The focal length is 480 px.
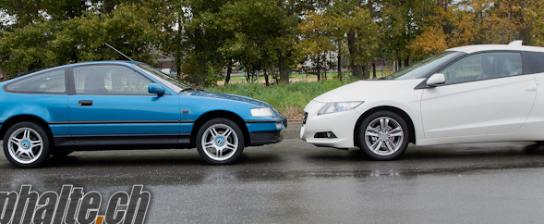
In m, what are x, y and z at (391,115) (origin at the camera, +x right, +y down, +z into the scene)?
(1.67, 0.05, 6.71)

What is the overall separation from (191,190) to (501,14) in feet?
100

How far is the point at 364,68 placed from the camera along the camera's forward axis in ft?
97.7

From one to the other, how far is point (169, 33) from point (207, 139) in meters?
24.1

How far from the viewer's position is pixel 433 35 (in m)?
33.1

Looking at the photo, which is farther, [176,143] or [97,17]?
[97,17]

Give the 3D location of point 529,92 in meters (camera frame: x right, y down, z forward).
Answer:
(3.67, -0.28, 6.70)

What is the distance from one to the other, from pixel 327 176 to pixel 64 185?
10.3 ft

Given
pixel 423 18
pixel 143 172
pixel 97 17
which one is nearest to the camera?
pixel 143 172

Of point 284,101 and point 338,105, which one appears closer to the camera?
point 338,105

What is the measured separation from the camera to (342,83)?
62.9 feet

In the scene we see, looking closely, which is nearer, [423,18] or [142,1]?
[142,1]

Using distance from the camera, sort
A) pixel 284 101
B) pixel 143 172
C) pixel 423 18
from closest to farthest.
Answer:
pixel 143 172, pixel 284 101, pixel 423 18

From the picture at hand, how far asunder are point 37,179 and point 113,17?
76.1 ft

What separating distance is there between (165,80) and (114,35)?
22.6 m

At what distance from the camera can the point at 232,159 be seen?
6.90 metres

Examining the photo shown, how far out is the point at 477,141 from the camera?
675cm

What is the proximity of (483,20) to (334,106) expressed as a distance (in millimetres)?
27986

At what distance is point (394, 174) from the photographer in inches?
236

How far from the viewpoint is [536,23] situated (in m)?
28.9

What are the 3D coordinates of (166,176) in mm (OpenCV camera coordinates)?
(-1337, 817, 6303)

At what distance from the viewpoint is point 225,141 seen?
22.6 feet

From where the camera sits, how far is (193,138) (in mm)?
6955
